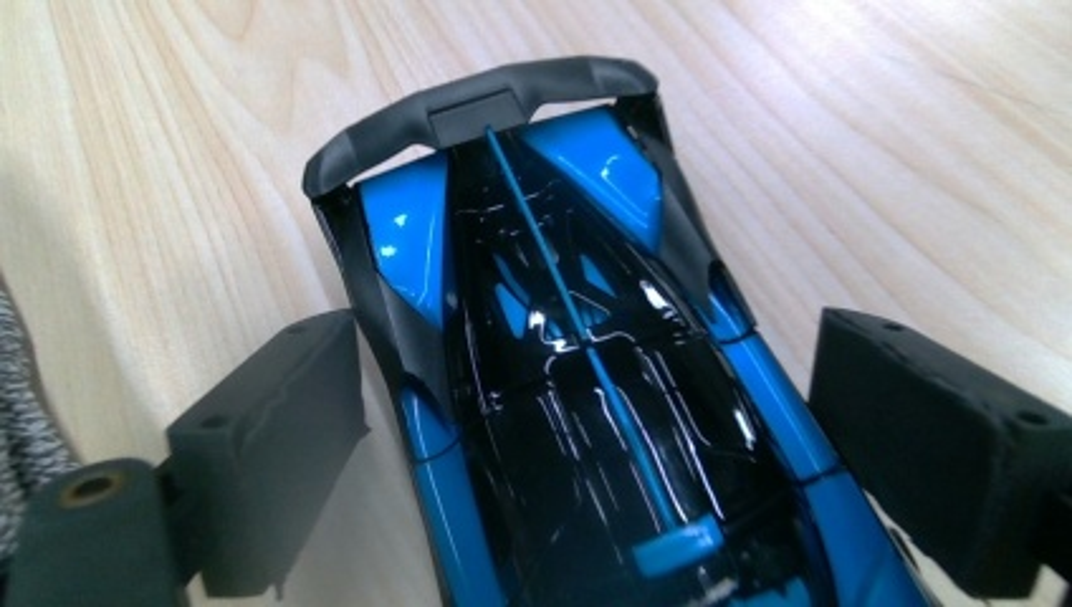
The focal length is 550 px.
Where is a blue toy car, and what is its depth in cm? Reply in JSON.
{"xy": [635, 481], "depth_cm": 8.0}
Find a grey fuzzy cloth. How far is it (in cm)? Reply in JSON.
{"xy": [34, 453], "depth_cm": 10.8}
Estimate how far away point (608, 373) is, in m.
0.086
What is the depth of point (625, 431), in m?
0.083
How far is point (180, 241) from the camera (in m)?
0.131
